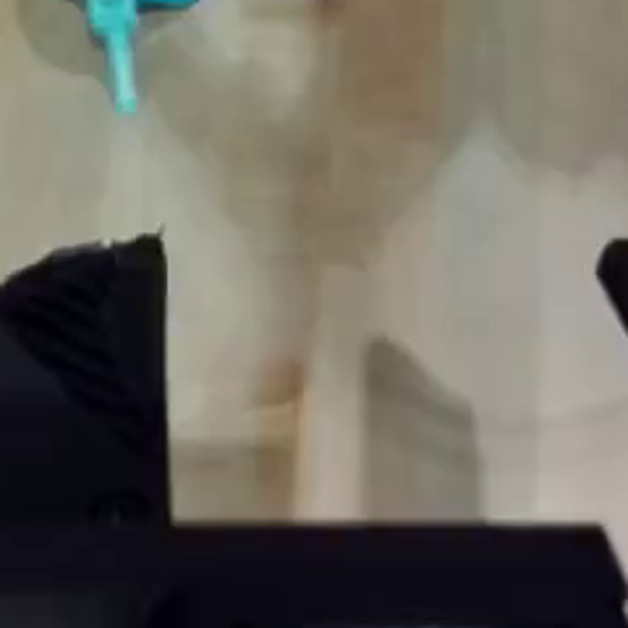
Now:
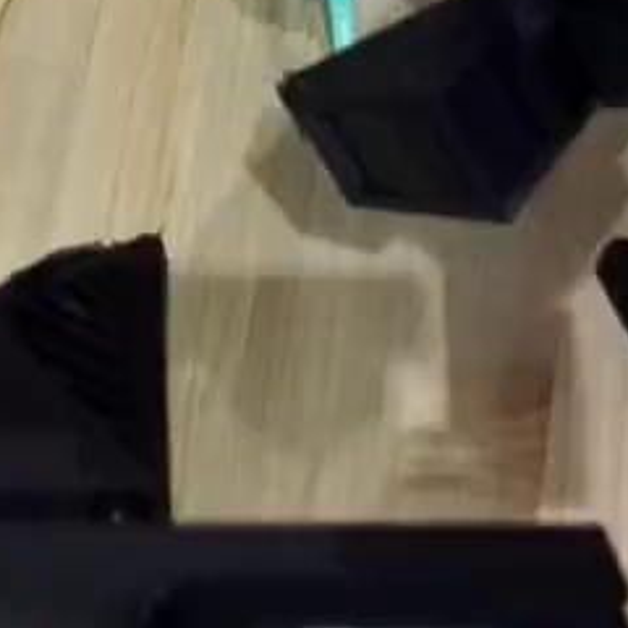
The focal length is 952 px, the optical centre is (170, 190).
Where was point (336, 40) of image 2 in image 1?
[117, 83]
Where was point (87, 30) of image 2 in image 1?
out of view
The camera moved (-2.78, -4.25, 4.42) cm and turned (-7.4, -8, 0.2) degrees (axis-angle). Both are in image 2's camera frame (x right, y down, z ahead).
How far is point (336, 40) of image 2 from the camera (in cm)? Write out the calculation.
In image 1: (117, 83)
Lens distortion: small
With the camera's turn undone = (117, 83) rotated by (7.4, 8, -0.2) degrees = (250, -45)
Disparity in x = 250 - 336 = -86 px
Pixels from centre = 250 - 170 = 80 px
Depth = (focal length × move right - pixels from centre × move ahead) / disparity = (952 × (-2.78) - 80 × 4.42) / (-86) = (-2646.56 - 353.6) / (-86) = -3000.16 / (-86) = 34.9 cm
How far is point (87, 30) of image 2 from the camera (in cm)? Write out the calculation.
In image 1: out of view, so can't triangulate
Depth ≈ 36.3 cm
